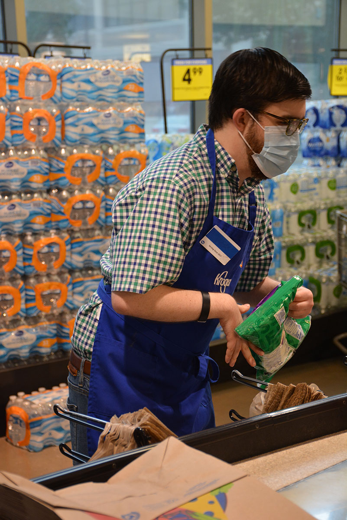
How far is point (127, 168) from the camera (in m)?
3.629
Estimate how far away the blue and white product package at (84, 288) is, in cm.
368.0
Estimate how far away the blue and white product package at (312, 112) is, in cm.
484.8
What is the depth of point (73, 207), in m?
3.537
